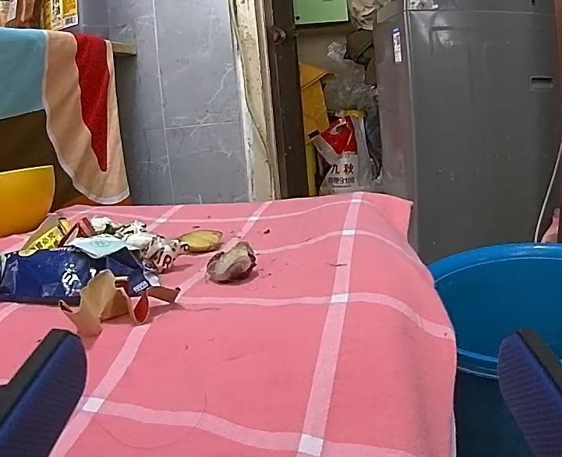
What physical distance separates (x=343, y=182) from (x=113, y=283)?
157.4cm

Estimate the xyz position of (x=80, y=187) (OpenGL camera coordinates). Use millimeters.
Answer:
(-312, 61, -700)

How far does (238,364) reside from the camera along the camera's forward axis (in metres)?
0.224

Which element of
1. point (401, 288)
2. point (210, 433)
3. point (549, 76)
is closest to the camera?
point (210, 433)

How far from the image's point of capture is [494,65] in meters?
1.136

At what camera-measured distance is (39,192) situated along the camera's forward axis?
470mm

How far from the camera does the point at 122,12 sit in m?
0.846

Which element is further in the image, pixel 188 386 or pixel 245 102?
pixel 245 102

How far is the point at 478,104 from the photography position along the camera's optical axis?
3.833ft

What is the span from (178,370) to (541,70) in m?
1.285

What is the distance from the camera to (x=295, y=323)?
0.250 m

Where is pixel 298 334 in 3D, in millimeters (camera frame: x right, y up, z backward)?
(9, -54, -241)

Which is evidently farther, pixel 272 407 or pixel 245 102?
pixel 245 102

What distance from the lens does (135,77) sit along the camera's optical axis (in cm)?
88.3

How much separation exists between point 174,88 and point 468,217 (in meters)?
0.854

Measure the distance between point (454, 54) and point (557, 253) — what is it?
816 millimetres

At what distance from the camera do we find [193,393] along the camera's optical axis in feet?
0.682
